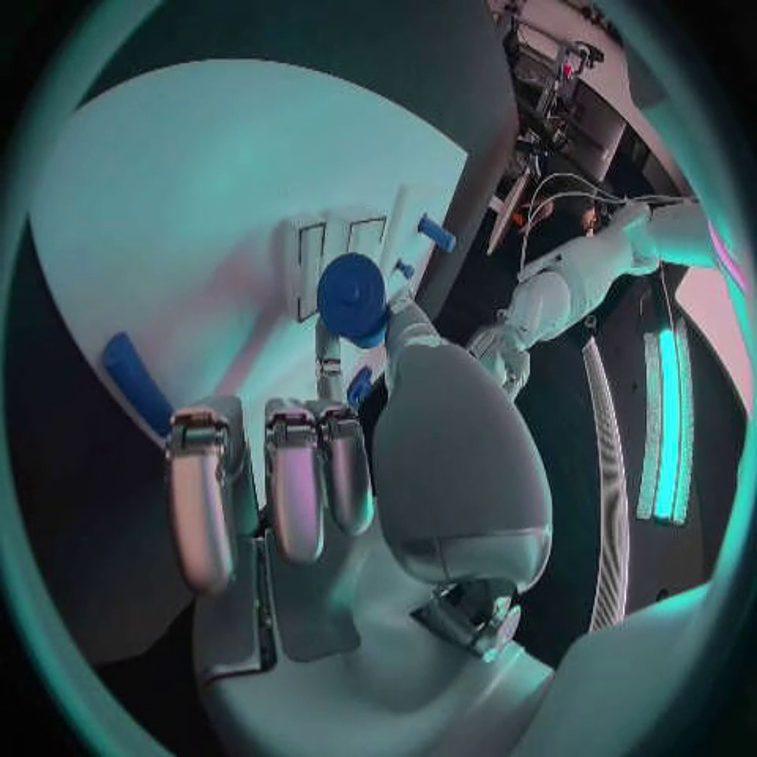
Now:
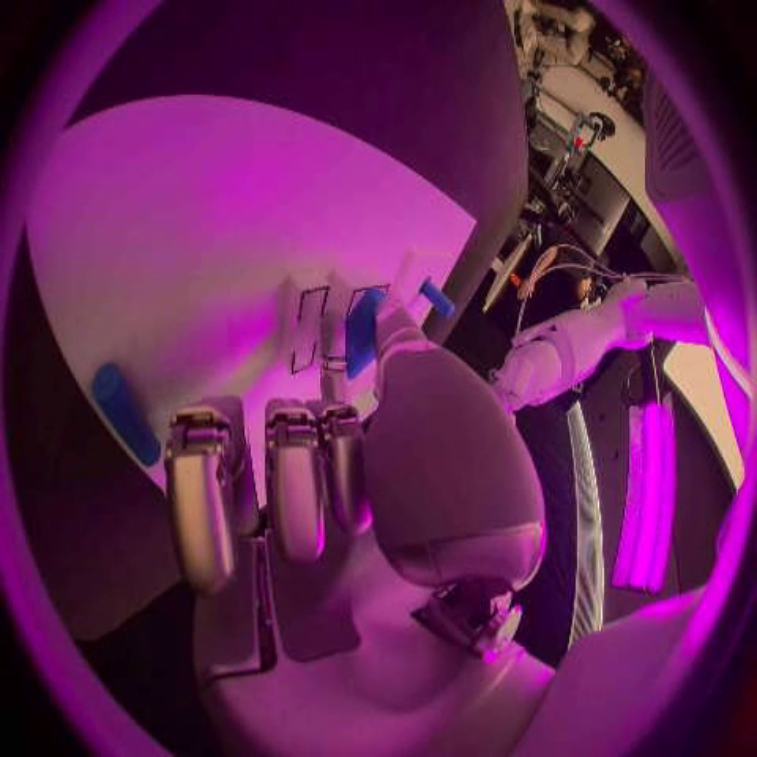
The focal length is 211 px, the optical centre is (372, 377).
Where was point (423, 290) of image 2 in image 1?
[422, 228]
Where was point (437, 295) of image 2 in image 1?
[437, 230]
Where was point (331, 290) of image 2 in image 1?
[328, 227]
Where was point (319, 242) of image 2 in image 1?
[310, 182]
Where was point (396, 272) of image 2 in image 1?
[392, 208]
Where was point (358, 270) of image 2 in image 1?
[353, 208]
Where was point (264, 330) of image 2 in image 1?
[265, 280]
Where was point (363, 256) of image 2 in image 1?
[356, 193]
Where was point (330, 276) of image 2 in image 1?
[325, 214]
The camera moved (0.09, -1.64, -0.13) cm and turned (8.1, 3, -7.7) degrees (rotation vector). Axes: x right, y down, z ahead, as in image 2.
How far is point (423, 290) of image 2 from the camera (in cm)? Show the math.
In image 1: (422, 228)
Lens distortion: too large to triangulate
Depth by eye ≈ 23.3 cm
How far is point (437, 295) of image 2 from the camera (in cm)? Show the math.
In image 1: (437, 230)
Lens distortion: too large to triangulate
Depth by eye ≈ 22.5 cm
